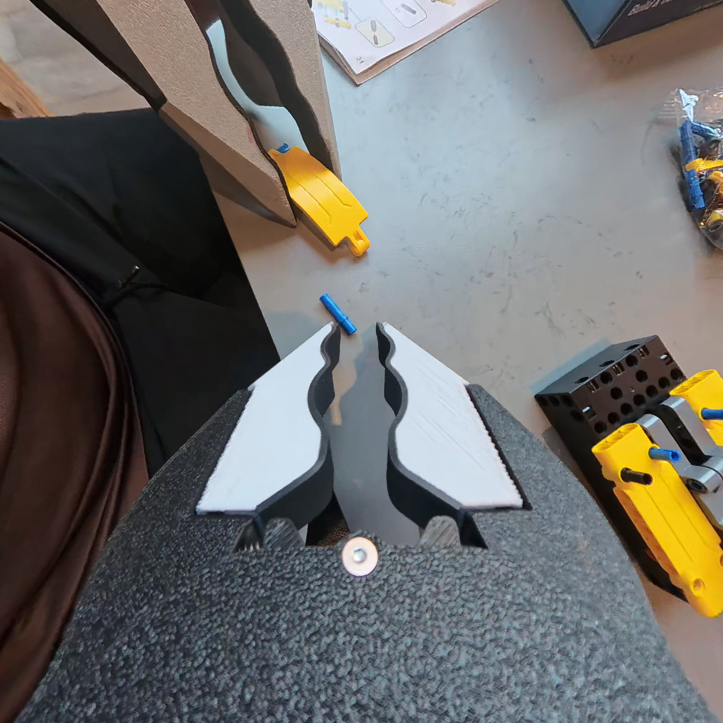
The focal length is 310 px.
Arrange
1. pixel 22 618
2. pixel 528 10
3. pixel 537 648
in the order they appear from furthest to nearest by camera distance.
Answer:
pixel 528 10 → pixel 22 618 → pixel 537 648

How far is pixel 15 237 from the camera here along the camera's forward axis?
0.742 ft

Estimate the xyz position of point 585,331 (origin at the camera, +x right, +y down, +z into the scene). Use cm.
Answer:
(12.3, -1.7, 17.0)

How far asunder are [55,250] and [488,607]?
0.34 meters

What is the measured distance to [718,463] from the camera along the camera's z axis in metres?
0.12

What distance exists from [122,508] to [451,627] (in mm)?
236

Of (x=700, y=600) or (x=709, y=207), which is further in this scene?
(x=709, y=207)

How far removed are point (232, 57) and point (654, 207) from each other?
251mm

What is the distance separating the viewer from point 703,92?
20.0 centimetres

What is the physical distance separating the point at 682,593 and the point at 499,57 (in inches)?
11.89

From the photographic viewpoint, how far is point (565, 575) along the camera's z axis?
2.10 inches

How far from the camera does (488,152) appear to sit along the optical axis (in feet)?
0.59

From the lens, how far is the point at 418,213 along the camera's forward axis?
170 mm

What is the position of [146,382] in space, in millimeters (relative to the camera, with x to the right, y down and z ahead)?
(-156, 14, 225)

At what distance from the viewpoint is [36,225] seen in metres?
0.24

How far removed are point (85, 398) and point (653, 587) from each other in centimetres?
32.5

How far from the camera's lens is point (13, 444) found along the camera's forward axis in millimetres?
152

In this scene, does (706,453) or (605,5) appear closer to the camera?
(706,453)

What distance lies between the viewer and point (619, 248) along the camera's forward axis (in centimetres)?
18.0

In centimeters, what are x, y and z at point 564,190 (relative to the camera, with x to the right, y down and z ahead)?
(12.0, -10.2, 18.2)

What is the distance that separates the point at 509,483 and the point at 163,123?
39.6 cm

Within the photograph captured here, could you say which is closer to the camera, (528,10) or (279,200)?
(279,200)

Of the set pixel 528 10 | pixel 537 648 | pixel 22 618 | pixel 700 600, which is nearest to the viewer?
pixel 537 648
